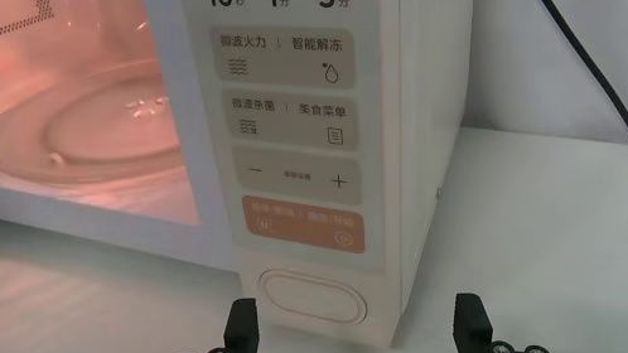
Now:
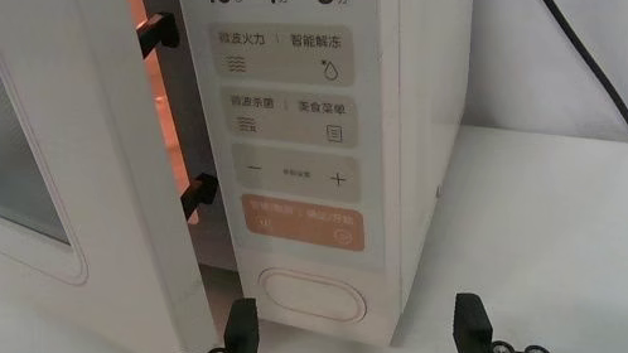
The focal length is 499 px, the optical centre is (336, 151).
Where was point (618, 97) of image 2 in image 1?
[618, 99]
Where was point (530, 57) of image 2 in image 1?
[530, 59]
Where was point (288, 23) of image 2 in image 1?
[289, 26]
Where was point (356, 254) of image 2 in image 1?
[356, 255]
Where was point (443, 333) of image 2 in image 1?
[443, 333]
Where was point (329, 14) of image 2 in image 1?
[330, 17]
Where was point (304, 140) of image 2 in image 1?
[305, 142]
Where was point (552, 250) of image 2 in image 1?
[552, 251]
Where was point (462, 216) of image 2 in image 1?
[462, 217]
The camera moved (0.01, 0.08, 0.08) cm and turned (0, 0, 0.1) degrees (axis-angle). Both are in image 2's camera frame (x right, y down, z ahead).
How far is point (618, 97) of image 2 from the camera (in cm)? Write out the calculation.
In image 1: (618, 99)
Lens distortion: small
Corrected for the turn = (618, 99) rotated by (0, 0, -0.1) degrees = (618, 99)
Disparity in y = 99 - 97 = 2 px, too small to triangulate
Estimated depth: about 43.0 cm
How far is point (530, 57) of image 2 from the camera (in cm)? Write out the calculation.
In image 1: (530, 59)
Lens distortion: small
Corrected for the turn = (530, 59) rotated by (0, 0, -0.1) degrees = (530, 59)
Disparity in y = 59 - 57 = 2 px, too small to triangulate
Estimated depth: about 44.7 cm
